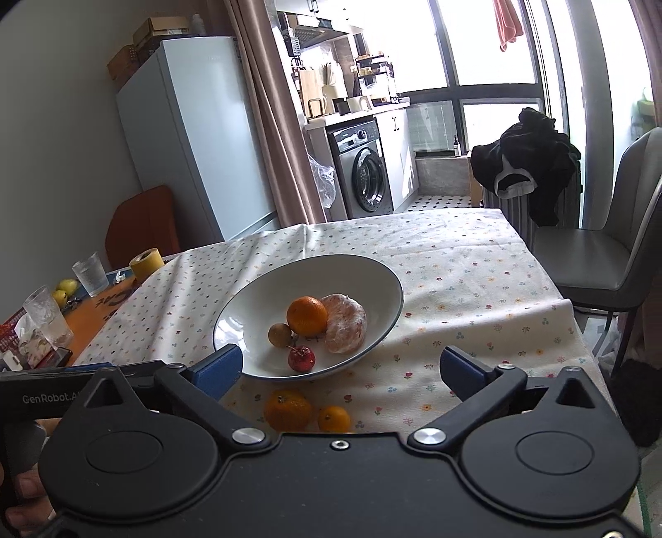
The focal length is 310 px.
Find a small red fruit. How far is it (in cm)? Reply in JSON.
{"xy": [302, 357], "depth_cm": 27.4}
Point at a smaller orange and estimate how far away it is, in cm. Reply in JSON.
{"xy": [334, 419], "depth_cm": 21.4}
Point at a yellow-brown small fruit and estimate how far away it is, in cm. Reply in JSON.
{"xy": [279, 331], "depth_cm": 31.5}
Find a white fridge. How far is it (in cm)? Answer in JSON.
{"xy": [185, 107], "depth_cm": 90.9}
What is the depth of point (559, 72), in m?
1.139
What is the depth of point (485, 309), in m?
0.302
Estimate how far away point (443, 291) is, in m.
0.342
